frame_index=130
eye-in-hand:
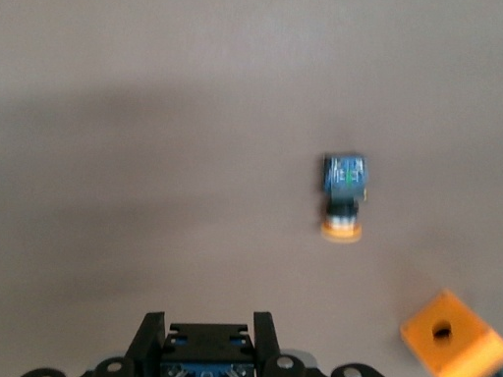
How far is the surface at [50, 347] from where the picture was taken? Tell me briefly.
The depth is 39.2 cm.
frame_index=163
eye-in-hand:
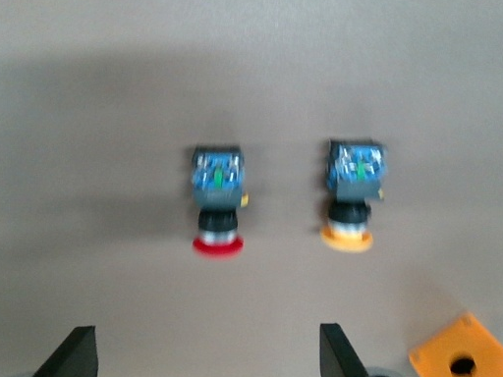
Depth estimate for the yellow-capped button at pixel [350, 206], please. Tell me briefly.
Around 27.8 cm.
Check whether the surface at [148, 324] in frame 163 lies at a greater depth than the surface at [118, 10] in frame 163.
yes
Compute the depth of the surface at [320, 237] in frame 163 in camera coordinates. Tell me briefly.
Estimated at 31.1 cm.
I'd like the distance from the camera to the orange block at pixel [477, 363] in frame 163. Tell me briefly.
The depth is 32.0 cm.
